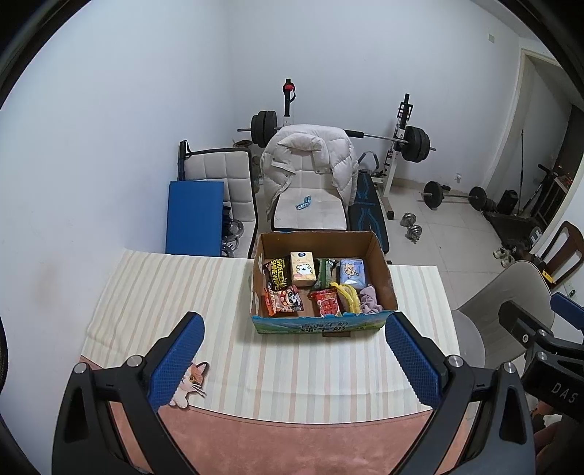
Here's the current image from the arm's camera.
> For this image, determine the depth of the point at x=246, y=277.
a) 1.18 m
b) 2.21 m
c) 0.34 m
d) 0.63 m
d
> What's the distance to the point at x=327, y=309 from the camera position?
a) 0.79 m
b) 0.52 m
b
> Figure out whether the point at x=294, y=281 or the point at x=370, y=180 is nearer the camera.
a) the point at x=294, y=281
b) the point at x=370, y=180
a
